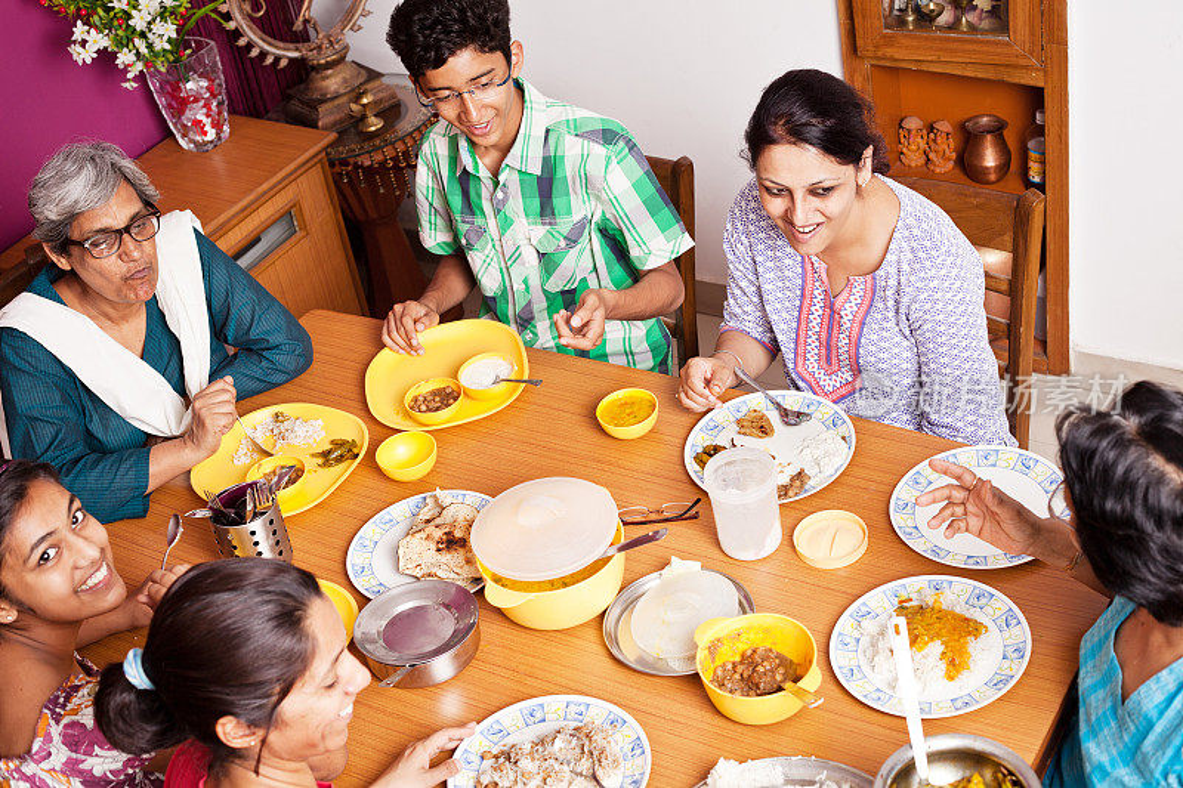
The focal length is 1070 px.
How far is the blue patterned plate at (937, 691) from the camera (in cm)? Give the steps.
Edges: (828, 650), (1031, 648)
Physical span parallel to the image plane ≈ 28.1 cm
Span in the image = sqrt((1031 - 828)^2 + (650 - 648)^2) = 203 px
Depth = focal length * physical span / span in the image = 1070 * 28.1 / 203 = 148.1 cm
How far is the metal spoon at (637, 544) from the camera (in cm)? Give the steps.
Edges: (601, 554), (667, 532)
Physical span parallel to the image plane ≈ 10.7 cm
Span in the image = sqrt((667 - 601)^2 + (554 - 532)^2) = 70 px
Depth = focal length * physical span / span in the image = 1070 * 10.7 / 70 = 163.6 cm
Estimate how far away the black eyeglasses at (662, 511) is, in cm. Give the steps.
Edges: (619, 517), (700, 505)
Physical span parallel to the image plane ≈ 13.7 cm
Span in the image = sqrt((700 - 619)^2 + (517 - 505)^2) = 82 px
Depth = focal length * physical span / span in the image = 1070 * 13.7 / 82 = 178.8 cm
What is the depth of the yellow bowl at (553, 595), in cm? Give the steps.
Edges: (485, 598), (622, 585)
Physical span parallel to the image plane ≈ 20.6 cm
Span in the image = sqrt((622 - 485)^2 + (598 - 585)^2) = 138 px
Depth = focal length * physical span / span in the image = 1070 * 20.6 / 138 = 159.7 cm
